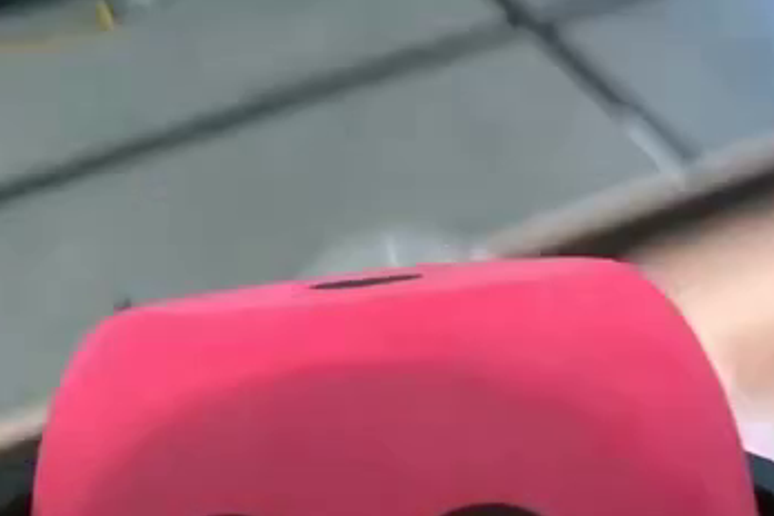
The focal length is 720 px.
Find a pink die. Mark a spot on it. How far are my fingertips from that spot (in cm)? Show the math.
Where the fingertips would meet: at (380, 457), depth: about 11.0 cm
Pink die: at (394, 499), depth: about 6.9 cm
Ahead = object depth - fingertip depth = 6.9 - 11.0 = -4.1 cm
Right of the fingertips: about -0.2 cm
Down from the fingertips: about -0.3 cm
Distance = sqrt(ahead^2 + right^2 + down^2) = sqrt((-4.1)^2 + (-0.2)^2 + (-0.3)^2) = 4.1 cm
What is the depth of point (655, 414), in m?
0.071
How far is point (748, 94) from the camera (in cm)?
179.8
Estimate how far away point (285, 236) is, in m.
1.654
